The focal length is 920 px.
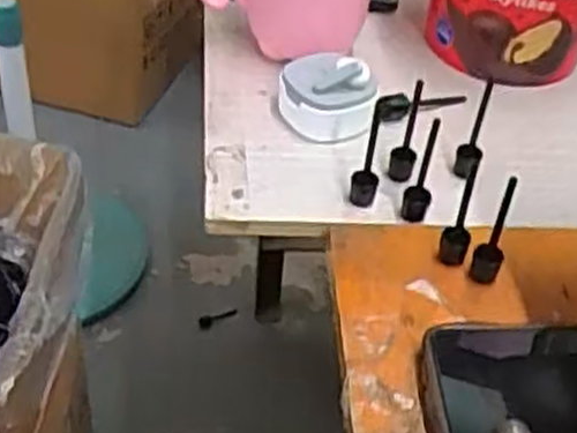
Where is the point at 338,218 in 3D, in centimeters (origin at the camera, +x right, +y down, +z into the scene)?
(2.7, 0.1, 49.0)

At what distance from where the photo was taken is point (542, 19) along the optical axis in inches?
22.04

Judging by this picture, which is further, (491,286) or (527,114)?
(527,114)

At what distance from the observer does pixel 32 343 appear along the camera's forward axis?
74.0cm

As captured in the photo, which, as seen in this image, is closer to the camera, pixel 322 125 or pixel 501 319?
pixel 501 319

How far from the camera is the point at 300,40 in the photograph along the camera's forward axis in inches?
25.44

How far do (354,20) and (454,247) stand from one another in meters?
0.209

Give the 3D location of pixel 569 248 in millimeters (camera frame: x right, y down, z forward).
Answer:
(149, 17, 483)

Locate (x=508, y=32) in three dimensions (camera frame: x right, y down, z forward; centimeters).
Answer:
(13.7, -11.4, 57.0)

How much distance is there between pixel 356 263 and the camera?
468mm

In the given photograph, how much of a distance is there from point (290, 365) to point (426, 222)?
32.29 inches

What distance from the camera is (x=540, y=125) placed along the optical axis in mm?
582

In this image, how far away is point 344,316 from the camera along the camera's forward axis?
440 millimetres

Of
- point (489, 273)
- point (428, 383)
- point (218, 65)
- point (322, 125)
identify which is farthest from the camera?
point (218, 65)

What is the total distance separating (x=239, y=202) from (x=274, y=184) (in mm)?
34

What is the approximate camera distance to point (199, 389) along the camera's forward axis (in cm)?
129.7

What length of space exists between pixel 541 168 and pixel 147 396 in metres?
0.870

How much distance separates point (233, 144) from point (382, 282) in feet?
0.444

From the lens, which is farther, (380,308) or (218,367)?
(218,367)

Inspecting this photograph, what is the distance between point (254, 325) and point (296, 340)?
0.235 feet

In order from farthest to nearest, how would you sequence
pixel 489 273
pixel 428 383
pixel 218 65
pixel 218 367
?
pixel 218 367 > pixel 218 65 > pixel 489 273 > pixel 428 383

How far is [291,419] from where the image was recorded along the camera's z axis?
119.2 cm

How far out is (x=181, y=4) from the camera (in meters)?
1.599
